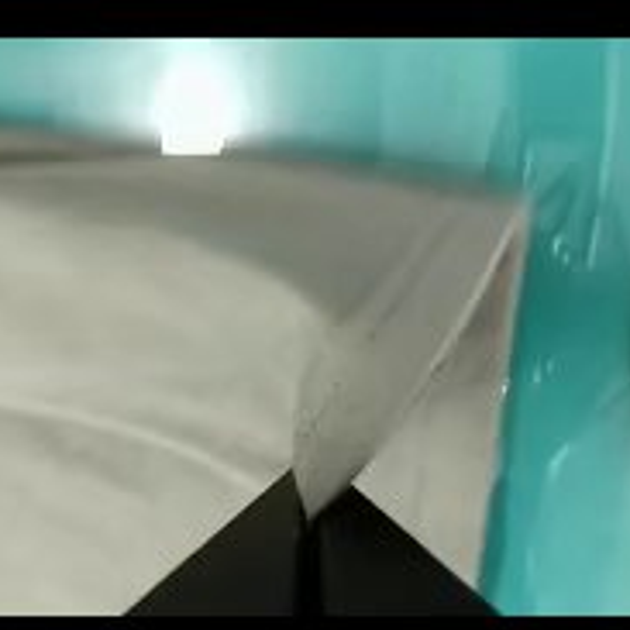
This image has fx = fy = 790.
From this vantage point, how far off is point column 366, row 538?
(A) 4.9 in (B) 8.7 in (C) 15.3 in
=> A
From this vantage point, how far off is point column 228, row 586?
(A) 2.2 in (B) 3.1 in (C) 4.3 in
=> C
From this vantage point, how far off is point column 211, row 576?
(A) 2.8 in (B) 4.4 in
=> B
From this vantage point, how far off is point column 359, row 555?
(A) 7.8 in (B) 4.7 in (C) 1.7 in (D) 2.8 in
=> B
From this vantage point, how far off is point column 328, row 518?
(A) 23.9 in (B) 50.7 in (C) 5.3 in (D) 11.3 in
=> C
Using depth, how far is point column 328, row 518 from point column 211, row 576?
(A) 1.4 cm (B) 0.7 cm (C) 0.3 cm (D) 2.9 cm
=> D
